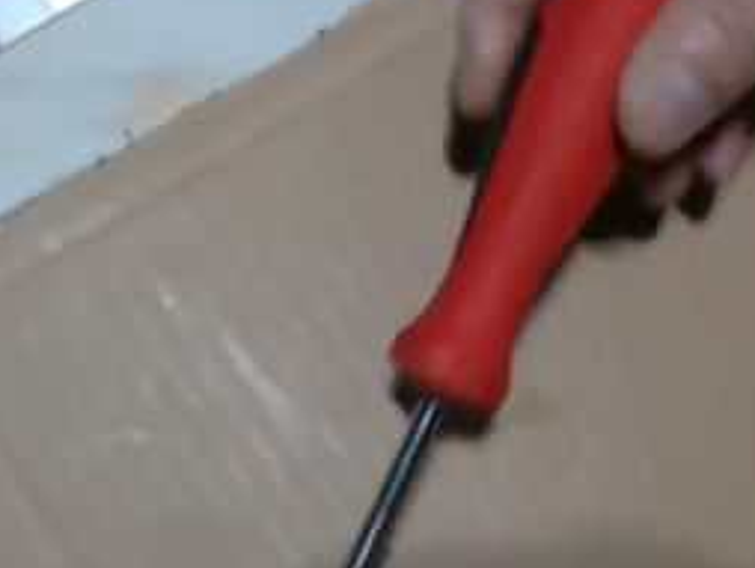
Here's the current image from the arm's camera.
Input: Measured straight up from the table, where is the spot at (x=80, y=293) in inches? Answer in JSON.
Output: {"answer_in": 0.0}
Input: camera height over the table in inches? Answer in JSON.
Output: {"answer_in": 12.7}
